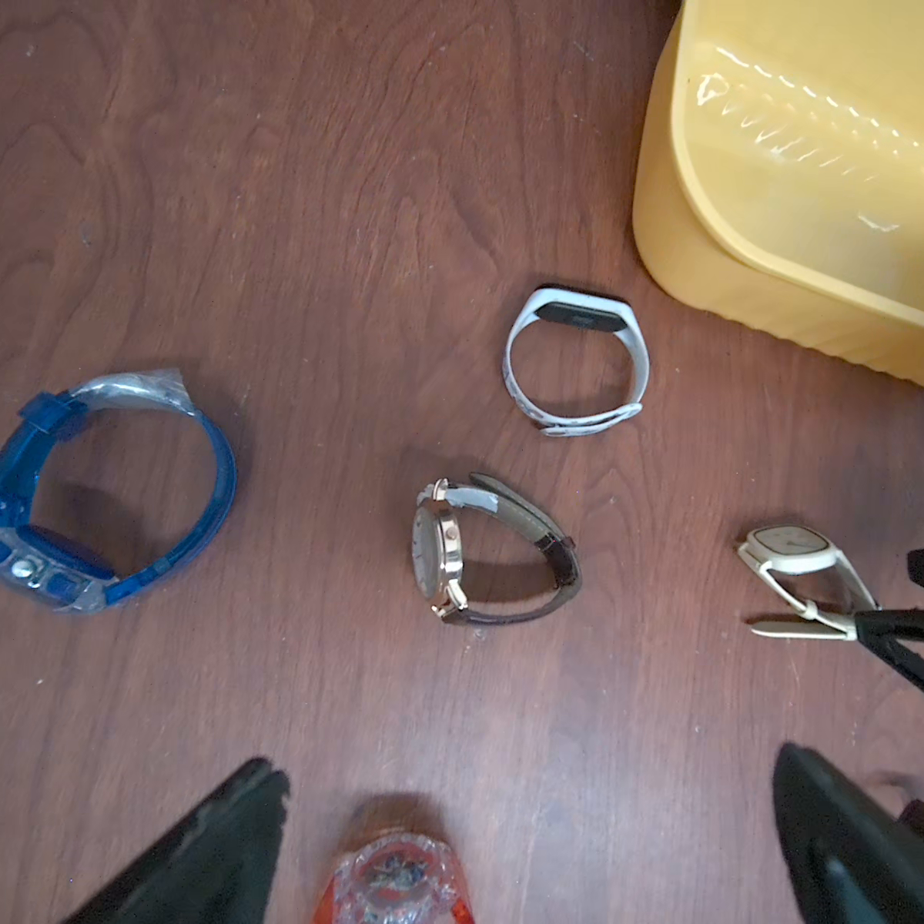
In the wrist camera frame, the gripper points at the box at (x=848, y=200) by going up.
In the wrist camera frame, the gripper points at the orange watch at (x=397, y=879) by going down.
Centering the tool tip on the box at (x=848, y=200) calls for a sideways translation of 17.7 cm to the right.
The left/right gap between the gripper fingers and the orange watch at (x=397, y=879) measures 4.9 cm to the left.
The gripper's remaining advance to be level with the orange watch at (x=397, y=879) is 3.9 cm.
